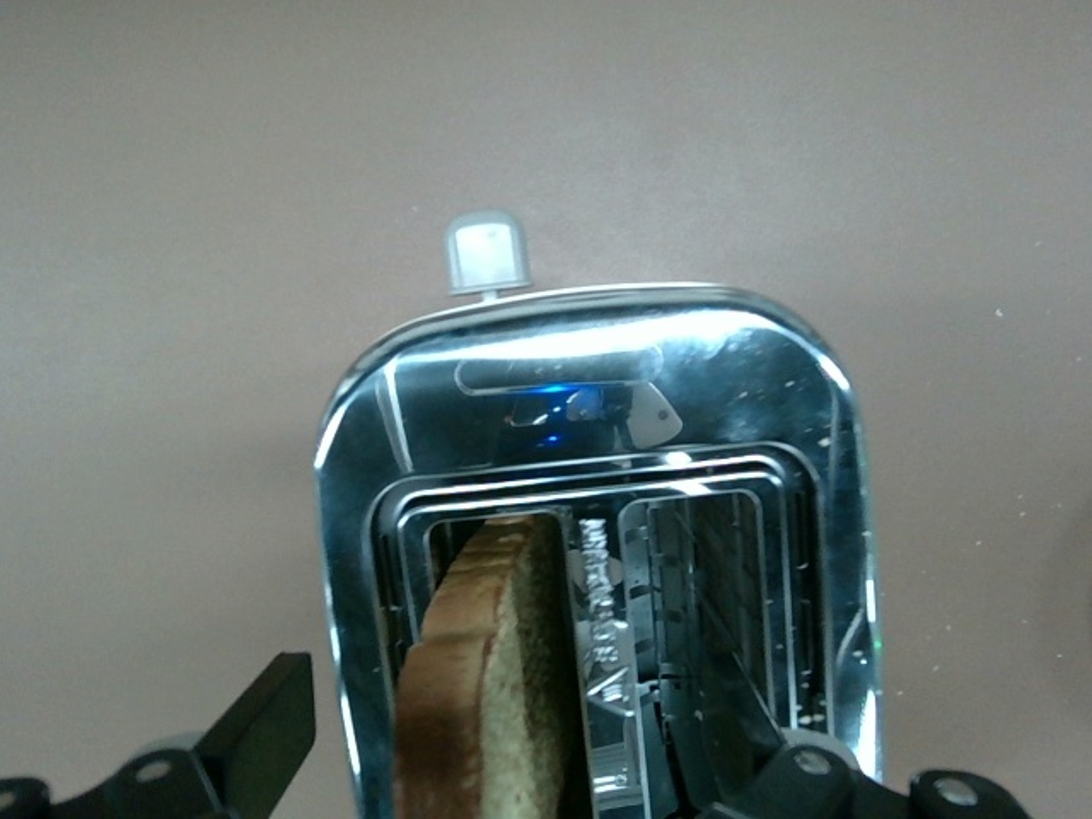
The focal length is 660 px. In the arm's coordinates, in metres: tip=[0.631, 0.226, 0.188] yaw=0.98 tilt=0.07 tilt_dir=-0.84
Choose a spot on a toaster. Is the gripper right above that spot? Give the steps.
Toaster: at (580, 342)
Where the gripper would land: (510, 667)
Error right in the picture ≈ 0.019 m
Error up in the picture ≈ 0.079 m
Picture right, in the arm's axes = (cos(yaw), sin(yaw)) = (cos(0.98), sin(0.98)) = (0.557, 0.830)
Picture up, in the arm's axes = (-sin(yaw), cos(yaw)) = (-0.830, 0.557)
Move = error right · picture right + error up · picture up = 0.019 · (0.557, 0.830) + 0.079 · (-0.830, 0.557) = (-0.055, 0.060) m
Goal = tip + move = (0.631, 0.226) + (-0.055, 0.060) = (0.576, 0.286) m
Distance to move = √((-0.055)² + 0.060²) = 0.081 m
Lined up (within 0.02 m)? 0.081 ≥ 0.02, so no
